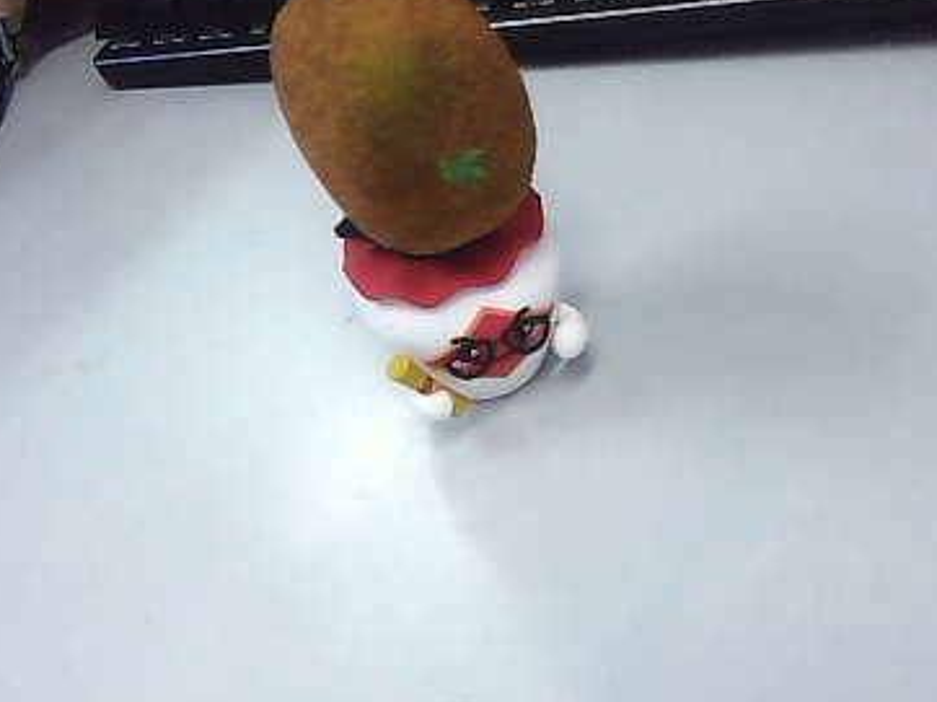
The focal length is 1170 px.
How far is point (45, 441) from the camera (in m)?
0.336
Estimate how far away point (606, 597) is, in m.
0.249
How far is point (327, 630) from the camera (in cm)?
26.0
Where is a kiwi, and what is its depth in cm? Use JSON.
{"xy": [402, 91], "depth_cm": 23.6}
